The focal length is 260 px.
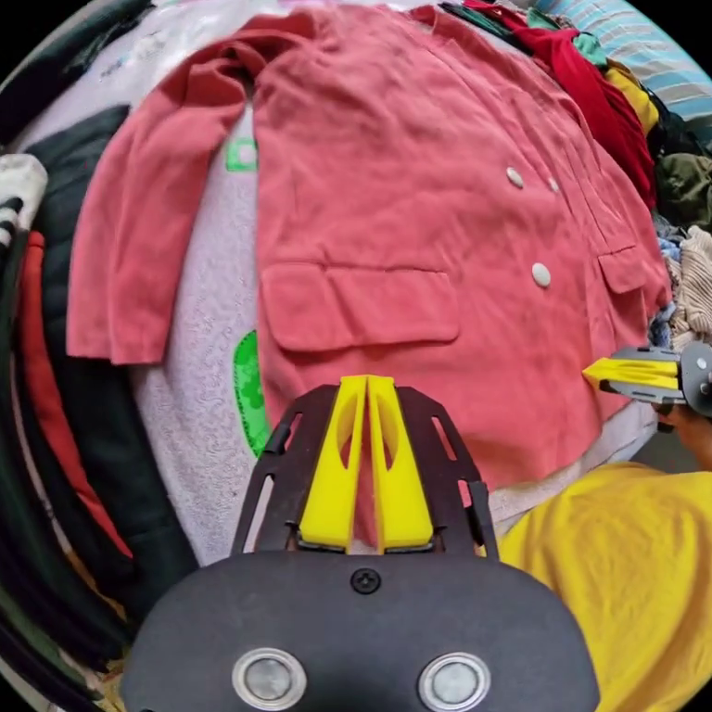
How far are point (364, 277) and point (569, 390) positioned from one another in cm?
26.2

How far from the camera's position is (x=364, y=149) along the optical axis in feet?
0.633

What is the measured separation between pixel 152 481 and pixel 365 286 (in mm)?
250

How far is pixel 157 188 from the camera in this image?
138 mm

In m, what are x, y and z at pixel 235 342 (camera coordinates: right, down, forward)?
(-0.089, -0.011, 0.183)

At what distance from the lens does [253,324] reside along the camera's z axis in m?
0.186

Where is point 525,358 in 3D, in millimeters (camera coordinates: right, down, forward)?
(167, -1, 225)

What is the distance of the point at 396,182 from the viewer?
0.202 meters

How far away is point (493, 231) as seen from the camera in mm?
223

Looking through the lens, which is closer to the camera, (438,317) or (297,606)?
(297,606)

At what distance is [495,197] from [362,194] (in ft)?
0.452

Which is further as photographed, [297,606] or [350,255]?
[350,255]

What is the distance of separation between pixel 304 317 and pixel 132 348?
0.125 metres

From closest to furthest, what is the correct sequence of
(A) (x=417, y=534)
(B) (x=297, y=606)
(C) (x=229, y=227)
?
(B) (x=297, y=606), (A) (x=417, y=534), (C) (x=229, y=227)

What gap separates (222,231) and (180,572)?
312 millimetres

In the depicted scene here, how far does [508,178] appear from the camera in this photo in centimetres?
22.4

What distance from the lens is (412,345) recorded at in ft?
0.663

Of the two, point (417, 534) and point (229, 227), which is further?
point (229, 227)

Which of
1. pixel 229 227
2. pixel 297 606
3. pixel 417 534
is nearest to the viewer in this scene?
pixel 297 606

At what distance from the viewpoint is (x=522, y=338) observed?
0.224 metres

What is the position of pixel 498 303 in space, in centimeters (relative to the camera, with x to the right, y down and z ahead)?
(13.2, -5.1, 22.0)

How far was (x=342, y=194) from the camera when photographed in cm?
19.4

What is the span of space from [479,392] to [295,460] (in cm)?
19.0
